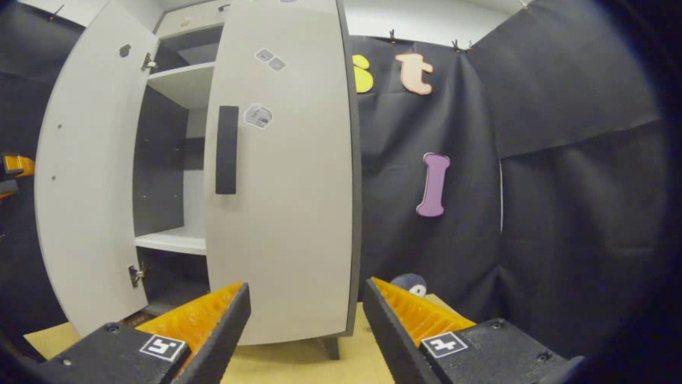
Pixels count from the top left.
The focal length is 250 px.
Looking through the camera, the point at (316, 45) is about 0.42 m away.
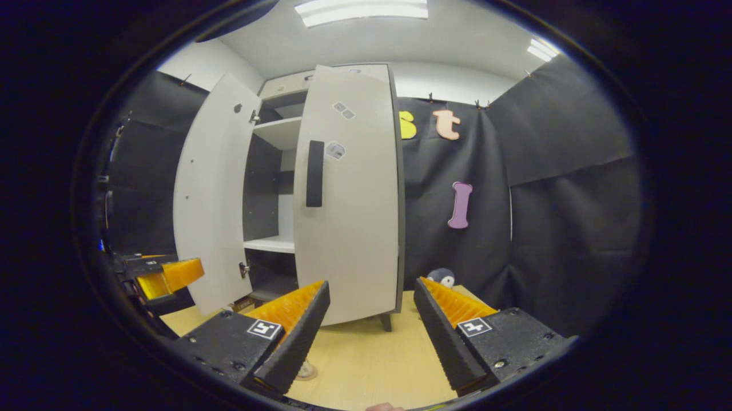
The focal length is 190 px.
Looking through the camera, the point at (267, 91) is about 0.49 m away.
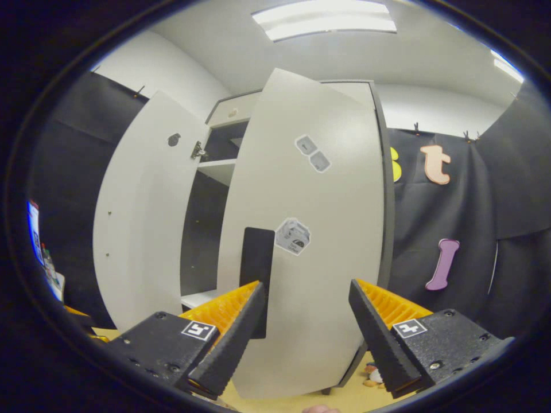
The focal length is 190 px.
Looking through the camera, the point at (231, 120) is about 0.49 m away.
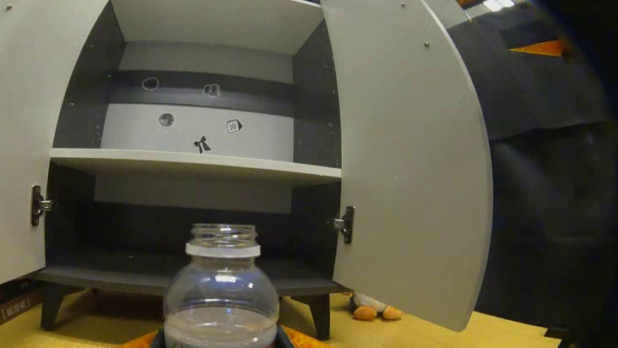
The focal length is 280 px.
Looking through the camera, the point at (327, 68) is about 0.52 m away.
